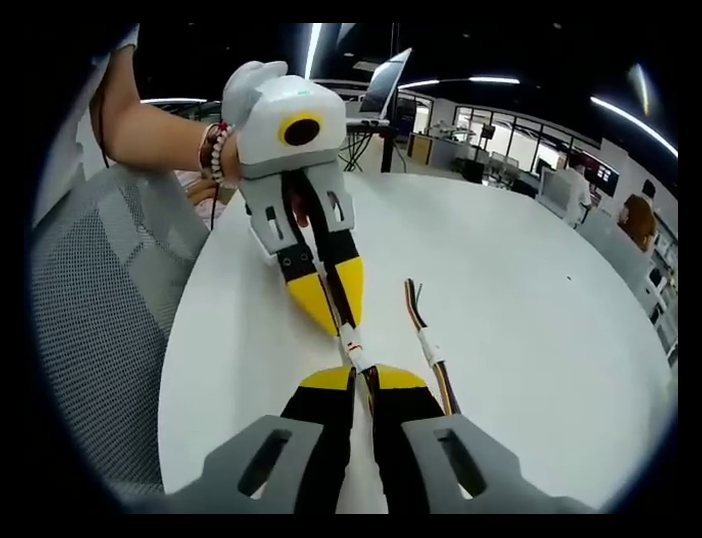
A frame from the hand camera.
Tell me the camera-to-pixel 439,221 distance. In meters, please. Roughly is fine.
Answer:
0.36 m
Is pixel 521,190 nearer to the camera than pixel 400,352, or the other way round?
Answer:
Pixel 400,352
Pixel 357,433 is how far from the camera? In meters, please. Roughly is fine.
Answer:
0.11 m
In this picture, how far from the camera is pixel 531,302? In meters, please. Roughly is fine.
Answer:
0.21 m
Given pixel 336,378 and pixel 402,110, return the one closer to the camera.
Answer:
Pixel 336,378
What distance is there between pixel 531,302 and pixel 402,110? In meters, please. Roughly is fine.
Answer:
6.36 m
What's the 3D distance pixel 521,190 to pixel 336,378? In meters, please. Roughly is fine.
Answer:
4.63 m
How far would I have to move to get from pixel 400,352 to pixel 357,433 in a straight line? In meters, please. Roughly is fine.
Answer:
0.07 m
